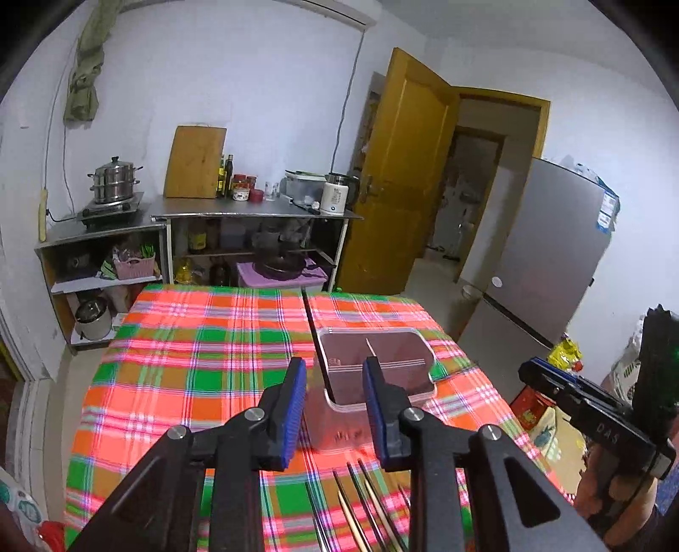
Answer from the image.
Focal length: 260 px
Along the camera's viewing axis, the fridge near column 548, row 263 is 89.2 cm out.
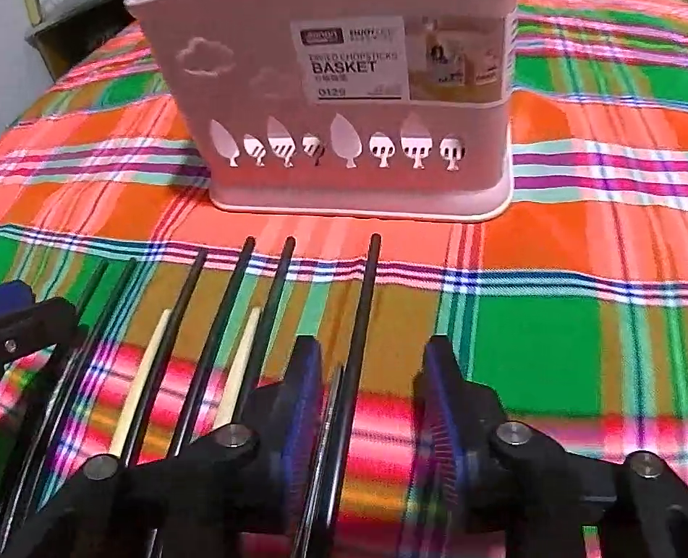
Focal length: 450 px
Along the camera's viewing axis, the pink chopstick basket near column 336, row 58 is 13.7 cm out.
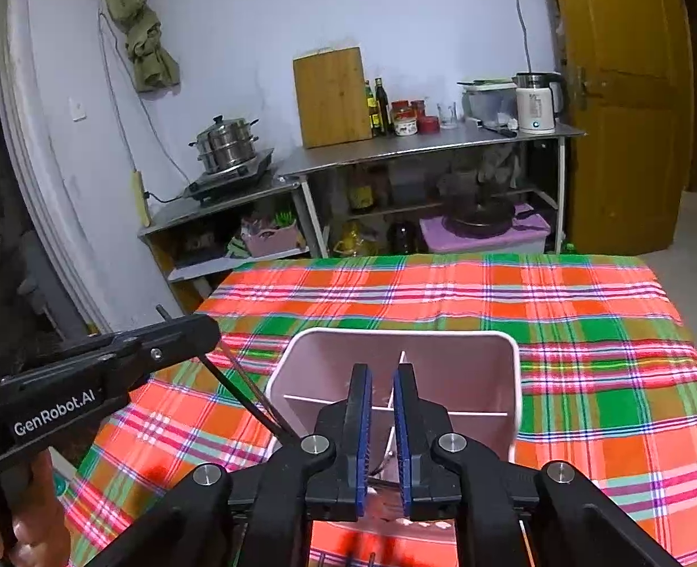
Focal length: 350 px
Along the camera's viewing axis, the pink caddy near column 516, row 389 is 16.6 cm out.
